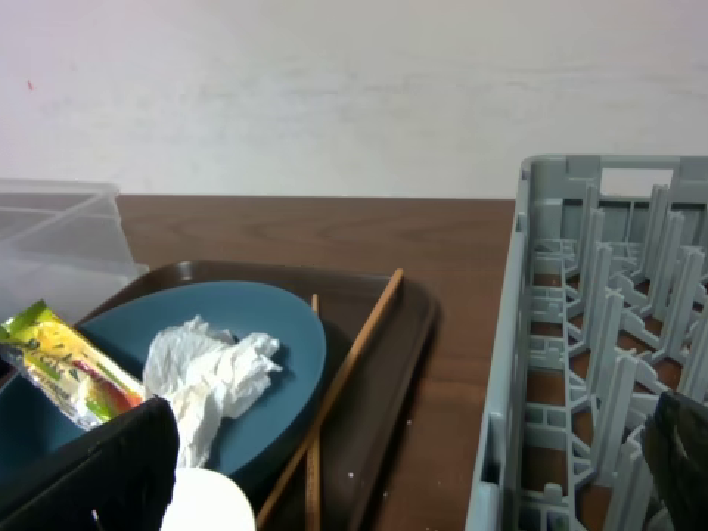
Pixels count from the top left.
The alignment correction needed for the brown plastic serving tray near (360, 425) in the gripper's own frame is 2.9 cm left and 15.3 cm down.
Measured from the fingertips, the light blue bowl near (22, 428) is 30.4 cm away.
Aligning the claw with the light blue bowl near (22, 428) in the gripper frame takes 23.0 cm left and 13.7 cm down.
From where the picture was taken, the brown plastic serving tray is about 31.0 cm away.
